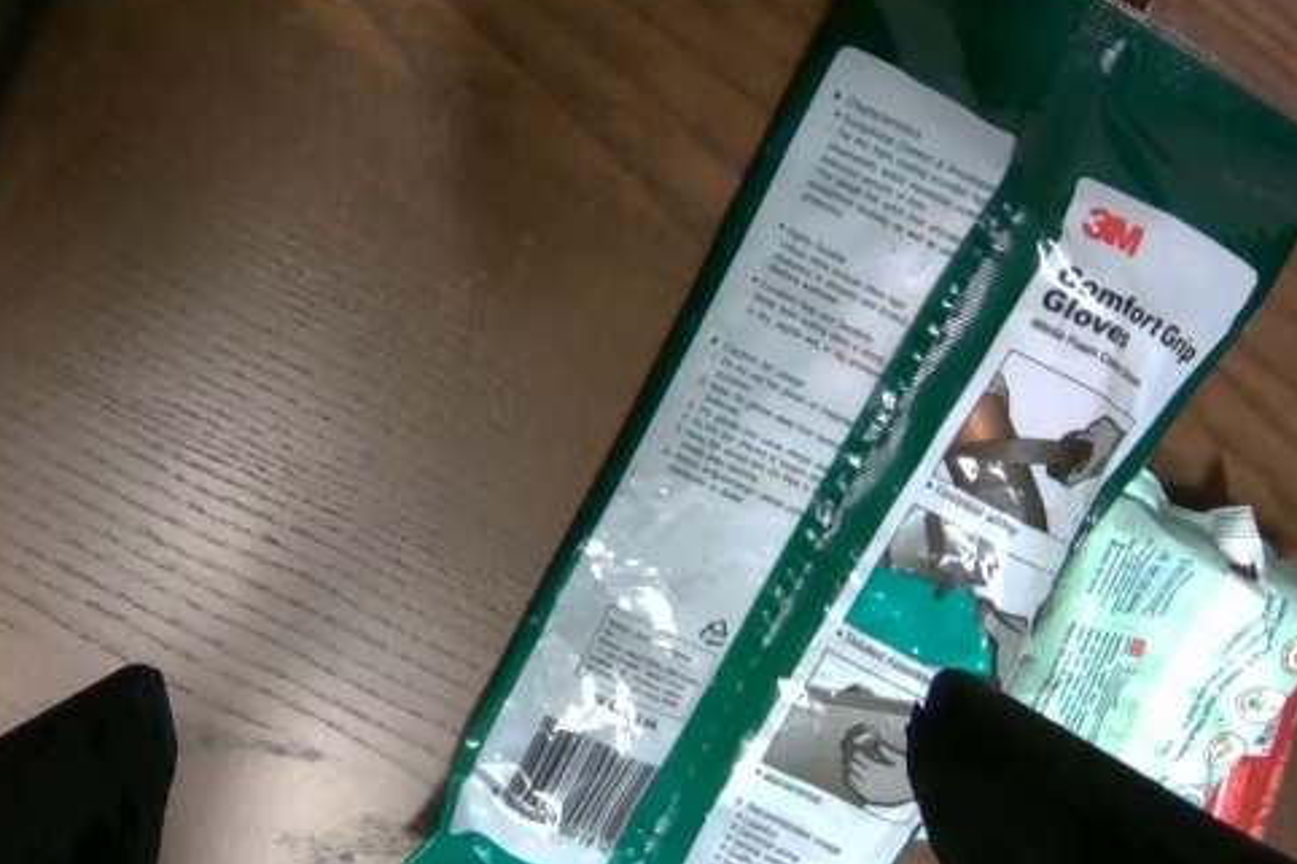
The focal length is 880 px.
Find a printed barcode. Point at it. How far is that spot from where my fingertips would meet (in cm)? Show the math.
Where the fingertips would meet: pixel (528, 717), depth ≈ 9.5 cm
Printed barcode: pixel (579, 784), depth ≈ 25.1 cm
Forward = object depth − fingertip depth = 25.1 − 9.5 = 15.6 cm
Right of the fingertips ≈ 1.3 cm
Down from the fingertips ≈ 7.5 cm
Total distance = √(forward² + right² + down²) = √(15.6² + 1.3² + 7.5²) = 17.4 cm
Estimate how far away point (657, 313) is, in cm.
23.6
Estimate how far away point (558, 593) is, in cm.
24.3
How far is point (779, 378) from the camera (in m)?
0.231
